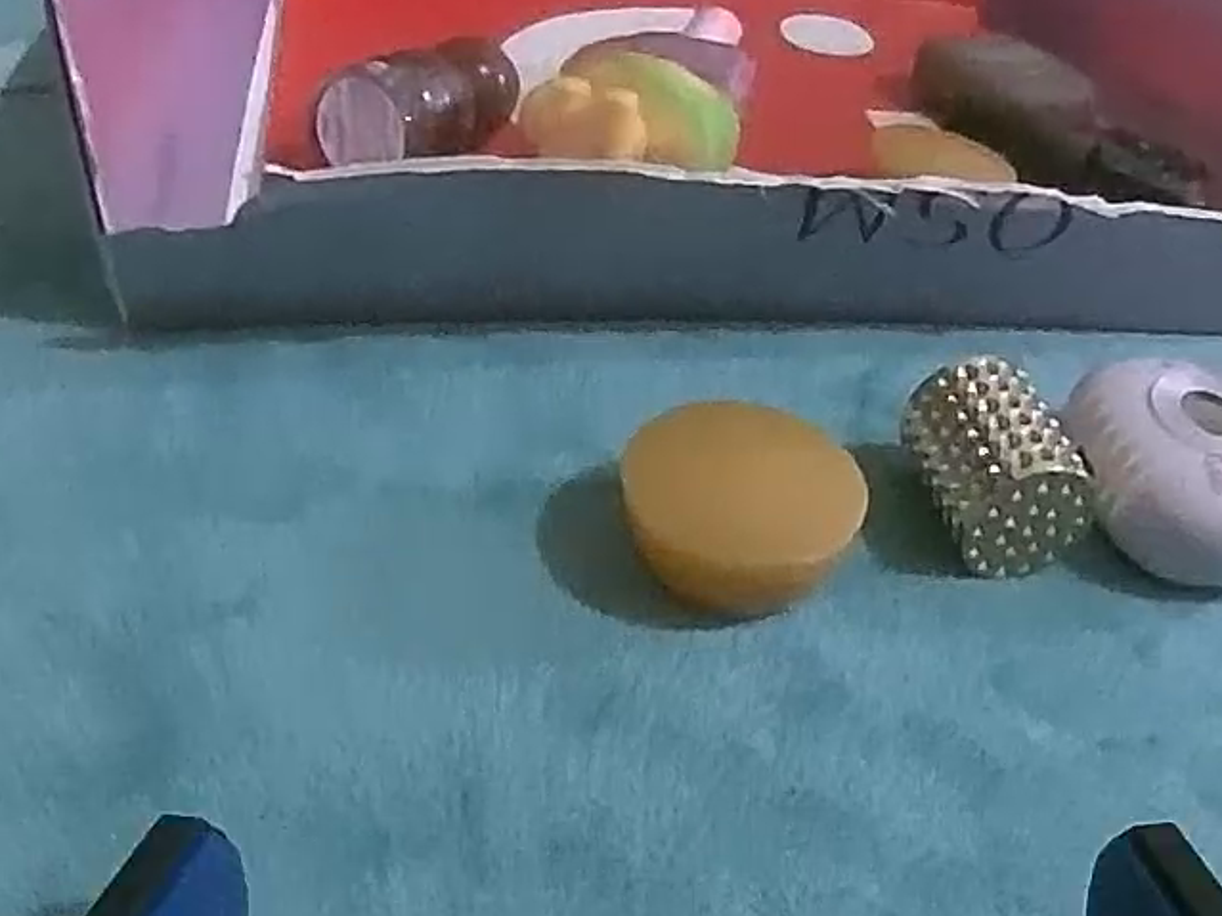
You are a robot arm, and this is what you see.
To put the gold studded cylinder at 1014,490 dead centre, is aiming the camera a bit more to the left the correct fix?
no
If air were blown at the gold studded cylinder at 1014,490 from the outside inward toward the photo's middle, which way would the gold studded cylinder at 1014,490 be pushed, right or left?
left
